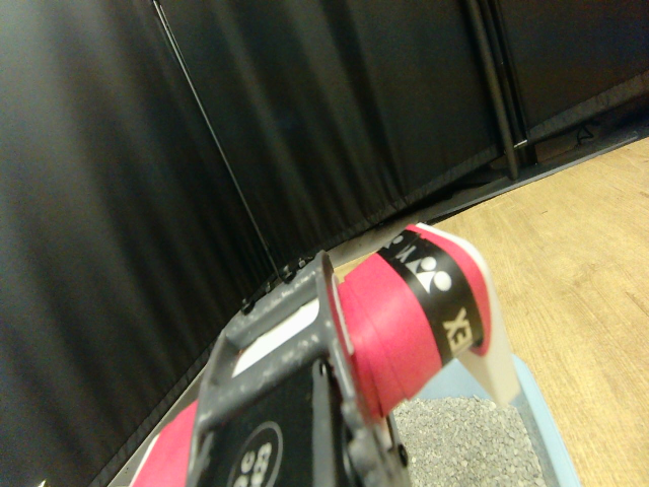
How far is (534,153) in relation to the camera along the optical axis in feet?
1.82

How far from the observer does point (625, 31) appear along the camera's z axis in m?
0.47

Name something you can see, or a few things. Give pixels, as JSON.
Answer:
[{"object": "red wrapped handle", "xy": [411, 325]}]

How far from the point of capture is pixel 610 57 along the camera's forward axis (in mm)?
488

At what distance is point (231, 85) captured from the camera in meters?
0.67

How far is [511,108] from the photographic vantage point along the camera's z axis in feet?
1.78

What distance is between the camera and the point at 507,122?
1.803 feet

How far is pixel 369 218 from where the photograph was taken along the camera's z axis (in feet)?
2.16

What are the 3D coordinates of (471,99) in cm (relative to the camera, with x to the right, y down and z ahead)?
(29.9, -21.8, 55.1)

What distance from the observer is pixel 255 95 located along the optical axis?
0.66 meters
